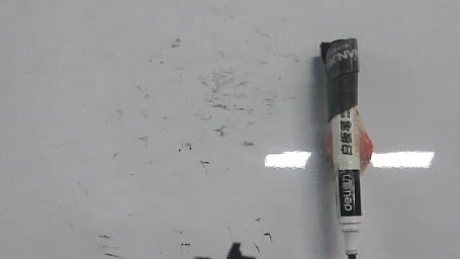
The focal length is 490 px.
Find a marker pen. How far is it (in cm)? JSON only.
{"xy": [340, 55], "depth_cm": 30.3}
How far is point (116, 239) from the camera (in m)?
0.325
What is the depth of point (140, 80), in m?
0.330
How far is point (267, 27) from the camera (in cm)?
33.0
